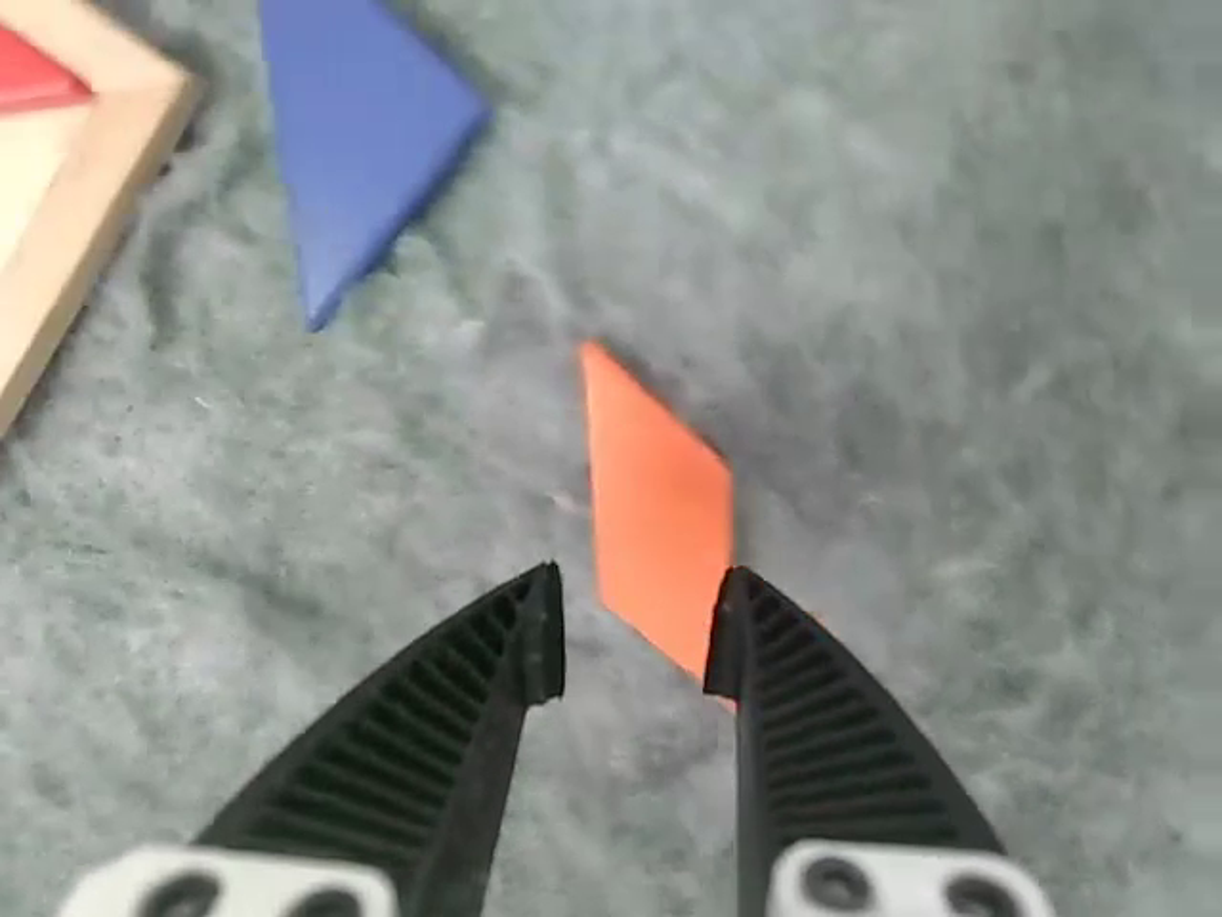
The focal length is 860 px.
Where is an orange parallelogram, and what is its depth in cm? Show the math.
Position in the image: (659, 505)
Edge pixels: (593, 515), (734, 503)
Size in the image = sqrt((734 - 593)^2 + (515 - 503)^2) = 142 px
Actual size: about 2.6 cm
Distance = focal length * actual size / size in the image = 860 * 2.6 / 142 = 15.7 cm
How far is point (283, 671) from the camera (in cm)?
16.8
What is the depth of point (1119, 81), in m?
0.155
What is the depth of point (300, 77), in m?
0.138
